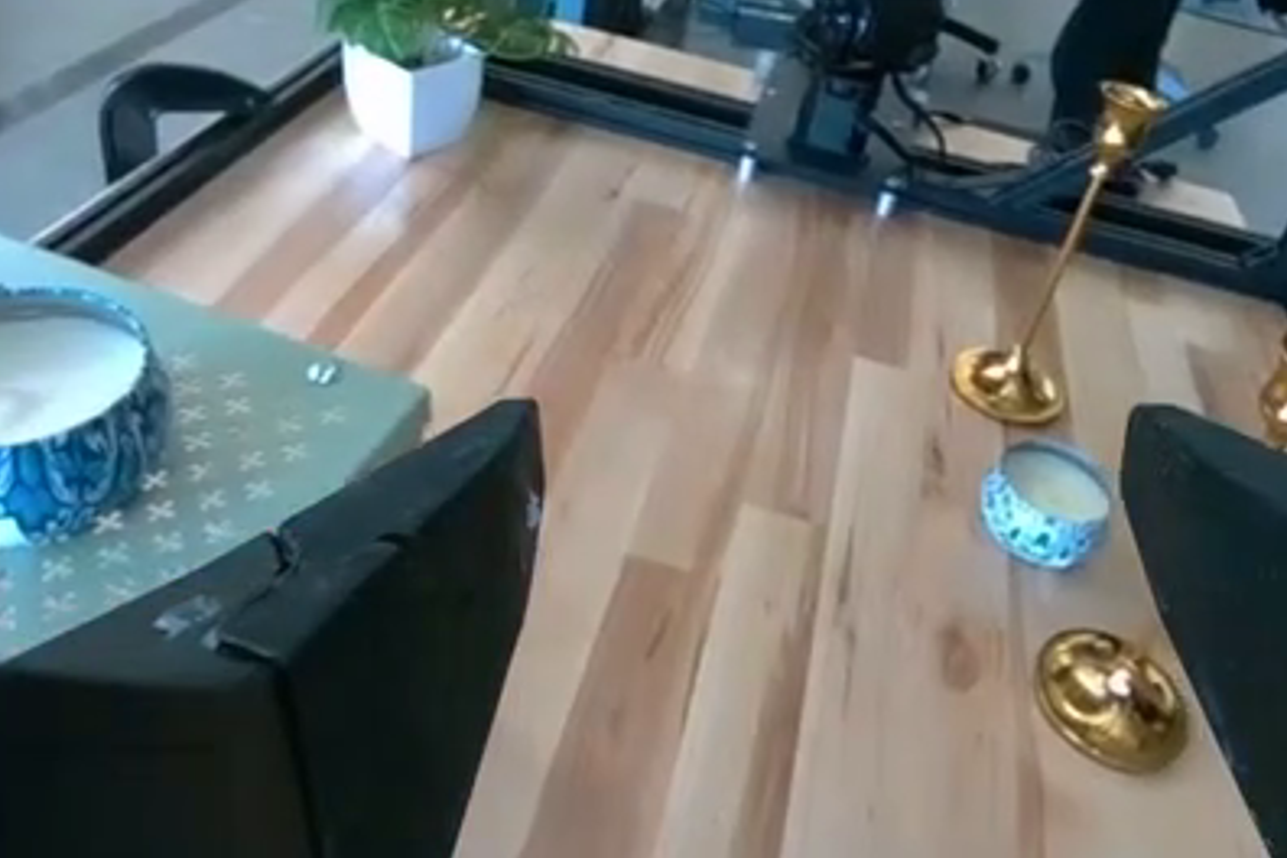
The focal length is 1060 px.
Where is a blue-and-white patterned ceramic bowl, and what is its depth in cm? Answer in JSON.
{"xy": [1041, 489], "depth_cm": 51.8}
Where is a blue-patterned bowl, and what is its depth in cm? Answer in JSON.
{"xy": [14, 391], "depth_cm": 23.8}
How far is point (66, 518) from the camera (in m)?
0.237
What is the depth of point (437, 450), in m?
0.094
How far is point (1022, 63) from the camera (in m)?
3.624
